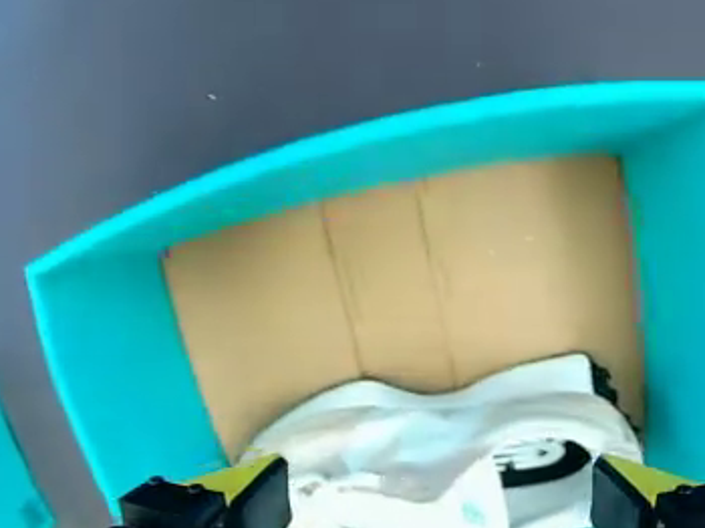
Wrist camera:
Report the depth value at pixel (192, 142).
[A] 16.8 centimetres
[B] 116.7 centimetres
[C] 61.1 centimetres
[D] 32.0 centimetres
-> D
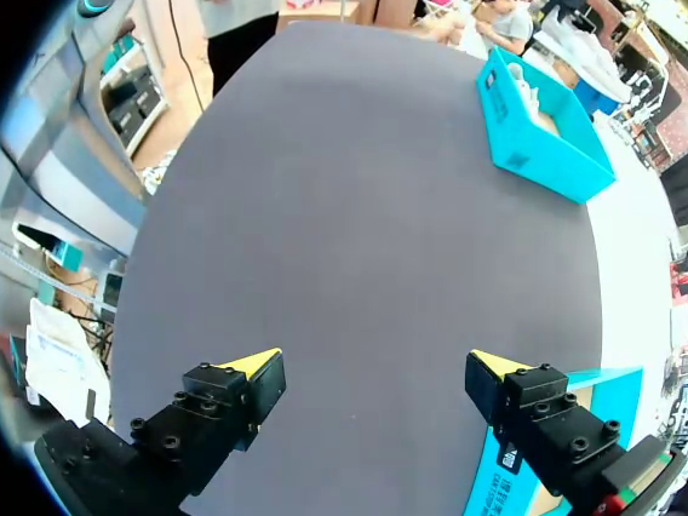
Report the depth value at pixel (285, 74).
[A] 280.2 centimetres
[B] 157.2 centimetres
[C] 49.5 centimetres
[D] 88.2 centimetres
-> C
